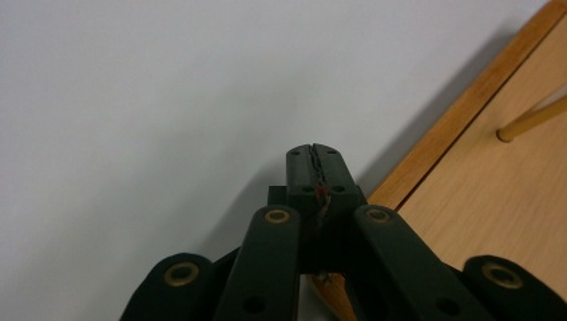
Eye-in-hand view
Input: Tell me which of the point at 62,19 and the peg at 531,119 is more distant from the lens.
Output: the point at 62,19
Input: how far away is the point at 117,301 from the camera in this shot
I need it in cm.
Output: 10.3 centimetres
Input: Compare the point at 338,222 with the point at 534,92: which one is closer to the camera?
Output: the point at 338,222
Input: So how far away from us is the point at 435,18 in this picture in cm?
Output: 15.4 centimetres
